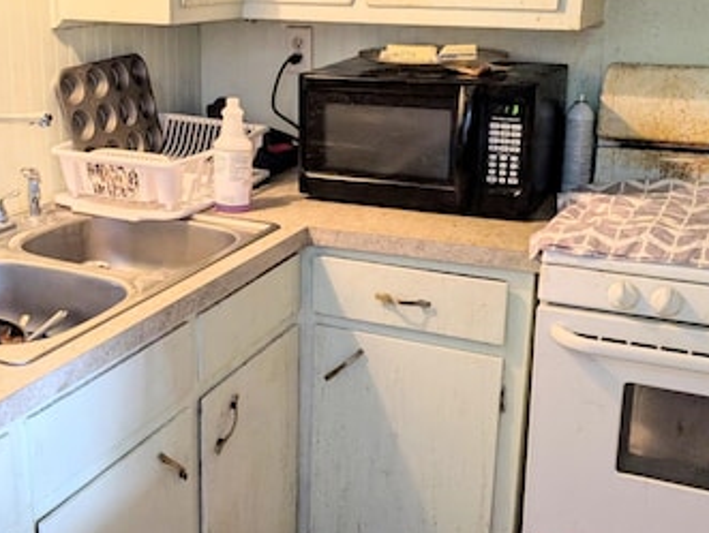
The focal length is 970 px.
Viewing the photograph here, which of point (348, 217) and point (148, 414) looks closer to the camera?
point (148, 414)

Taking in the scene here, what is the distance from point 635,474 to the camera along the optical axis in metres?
1.93

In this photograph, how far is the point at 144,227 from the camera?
2052 mm

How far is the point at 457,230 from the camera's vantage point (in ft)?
6.64

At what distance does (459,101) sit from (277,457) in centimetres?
85

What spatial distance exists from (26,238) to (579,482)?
1186 mm

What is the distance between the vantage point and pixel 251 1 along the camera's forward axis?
7.53 feet

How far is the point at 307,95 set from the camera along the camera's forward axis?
2.17 meters

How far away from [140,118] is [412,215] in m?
0.74

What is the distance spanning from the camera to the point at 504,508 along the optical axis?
2126 mm

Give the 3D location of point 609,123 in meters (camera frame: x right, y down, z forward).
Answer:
(0.59, -0.33, 2.31)

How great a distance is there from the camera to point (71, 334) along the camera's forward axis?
1.44 m

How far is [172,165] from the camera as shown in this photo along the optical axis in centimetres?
197

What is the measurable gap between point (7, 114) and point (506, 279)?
1063 millimetres

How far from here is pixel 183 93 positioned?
262 centimetres

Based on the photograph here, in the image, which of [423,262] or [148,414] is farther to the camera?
[423,262]

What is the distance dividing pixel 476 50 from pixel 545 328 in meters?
0.73

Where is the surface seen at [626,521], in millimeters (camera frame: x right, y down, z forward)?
(517, 487, 1955)

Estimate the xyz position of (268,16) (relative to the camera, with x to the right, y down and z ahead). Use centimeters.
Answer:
(-20, -60, 229)

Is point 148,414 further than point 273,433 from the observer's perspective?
No

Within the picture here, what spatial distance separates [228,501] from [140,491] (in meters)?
0.34
